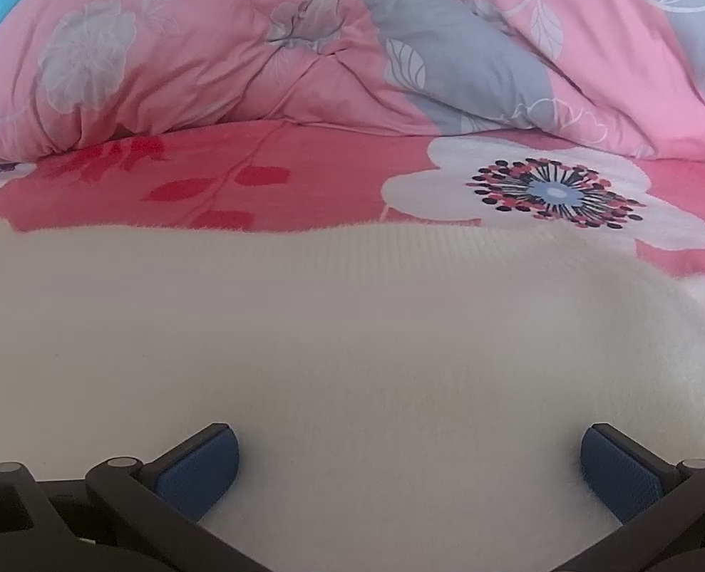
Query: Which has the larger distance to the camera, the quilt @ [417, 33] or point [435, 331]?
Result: quilt @ [417, 33]
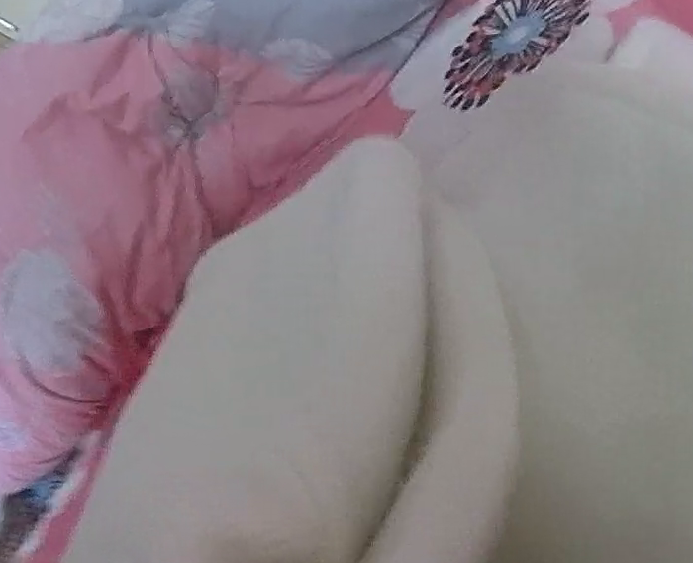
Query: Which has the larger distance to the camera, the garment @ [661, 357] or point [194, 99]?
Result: point [194, 99]
